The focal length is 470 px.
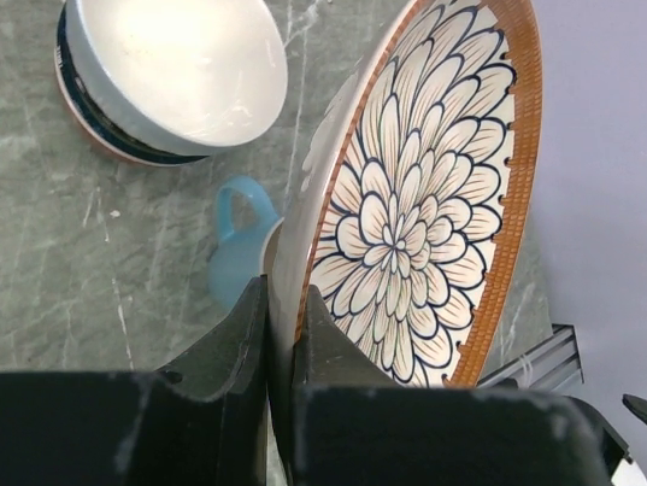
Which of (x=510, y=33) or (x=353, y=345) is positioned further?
(x=510, y=33)

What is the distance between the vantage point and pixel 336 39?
482 mm

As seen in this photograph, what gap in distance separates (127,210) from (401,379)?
8.94 inches

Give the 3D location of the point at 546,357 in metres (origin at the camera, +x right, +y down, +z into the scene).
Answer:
(0.320, 0.164, 0.685)

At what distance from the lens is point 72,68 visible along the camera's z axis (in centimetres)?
23.8

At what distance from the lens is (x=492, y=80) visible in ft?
0.678

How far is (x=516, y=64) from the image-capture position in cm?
20.4

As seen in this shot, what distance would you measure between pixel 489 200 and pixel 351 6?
34.6 cm

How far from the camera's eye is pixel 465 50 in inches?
7.32

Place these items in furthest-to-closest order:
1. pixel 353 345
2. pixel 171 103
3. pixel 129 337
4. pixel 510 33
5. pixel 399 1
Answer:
pixel 399 1, pixel 129 337, pixel 171 103, pixel 510 33, pixel 353 345

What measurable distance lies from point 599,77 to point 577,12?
9.7cm

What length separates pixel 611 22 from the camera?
63.2cm

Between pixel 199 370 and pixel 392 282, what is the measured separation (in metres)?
0.137

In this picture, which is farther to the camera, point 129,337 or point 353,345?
point 129,337

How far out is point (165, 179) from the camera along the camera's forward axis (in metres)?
0.355

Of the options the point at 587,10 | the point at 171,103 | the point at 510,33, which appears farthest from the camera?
the point at 587,10

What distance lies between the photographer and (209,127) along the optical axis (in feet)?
0.803

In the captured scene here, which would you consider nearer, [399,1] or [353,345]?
[353,345]

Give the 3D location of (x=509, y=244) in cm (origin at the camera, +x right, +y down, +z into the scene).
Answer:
(10.1, 0.1, 26.0)

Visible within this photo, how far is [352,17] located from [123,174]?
0.308 meters

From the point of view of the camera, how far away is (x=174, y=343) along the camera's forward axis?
34.8 cm

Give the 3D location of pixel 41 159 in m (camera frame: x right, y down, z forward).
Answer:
(-0.186, -0.055, 0.302)

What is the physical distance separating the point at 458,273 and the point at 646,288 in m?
0.556
